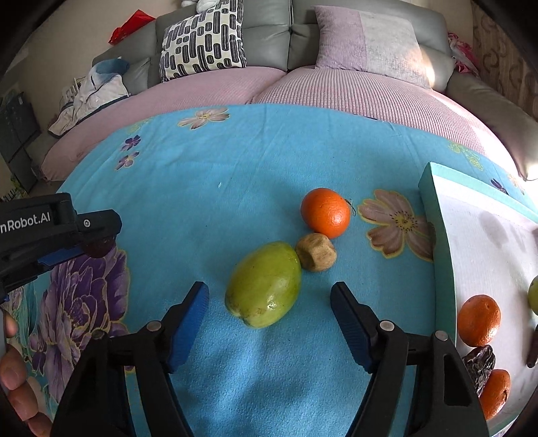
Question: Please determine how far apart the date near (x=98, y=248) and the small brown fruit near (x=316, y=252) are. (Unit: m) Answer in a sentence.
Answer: In the real scene, the date near (x=98, y=248) and the small brown fruit near (x=316, y=252) are separated by 0.150 m, point to point.

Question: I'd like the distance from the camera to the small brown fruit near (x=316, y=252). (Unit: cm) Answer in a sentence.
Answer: Along the camera's viewing axis, the small brown fruit near (x=316, y=252) is 11.7 cm out.

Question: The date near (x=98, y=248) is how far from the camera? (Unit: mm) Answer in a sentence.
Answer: The date near (x=98, y=248) lies at roughly 110 mm from the camera.

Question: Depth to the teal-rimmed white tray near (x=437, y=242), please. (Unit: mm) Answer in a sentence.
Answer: The teal-rimmed white tray near (x=437, y=242) sits 111 mm from the camera.

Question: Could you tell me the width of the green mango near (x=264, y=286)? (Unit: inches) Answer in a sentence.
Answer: The estimated width of the green mango near (x=264, y=286) is 1.8 in.

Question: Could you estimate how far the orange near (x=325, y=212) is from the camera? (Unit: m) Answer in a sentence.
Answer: The depth of the orange near (x=325, y=212) is 0.125 m.

